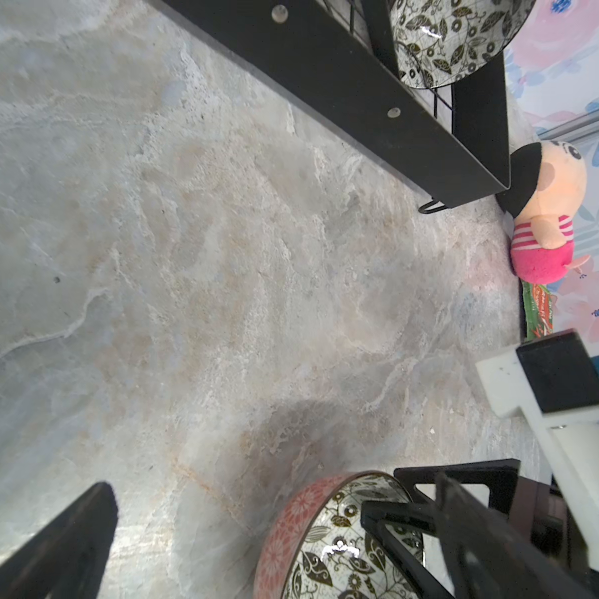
1. What's the depth of the leaf-patterned bowl at (323, 560) in this frame in cm? No need to be exact. Tell me briefly.
Approximately 22 centimetres.
2. Find the gripper displacement, left-right and up-down in the camera view, that aligns it with the leaf-patterned bowl at (323, 560). Give it in cm. No need to be exact. Answer in a sentence.
Shift 3 centimetres right and 15 centimetres down.
